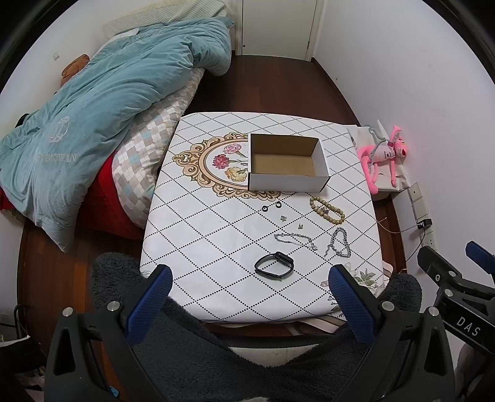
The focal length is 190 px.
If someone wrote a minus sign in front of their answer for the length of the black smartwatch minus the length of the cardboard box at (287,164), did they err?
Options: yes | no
no
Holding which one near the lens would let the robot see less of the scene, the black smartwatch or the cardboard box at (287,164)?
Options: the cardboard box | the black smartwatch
the cardboard box
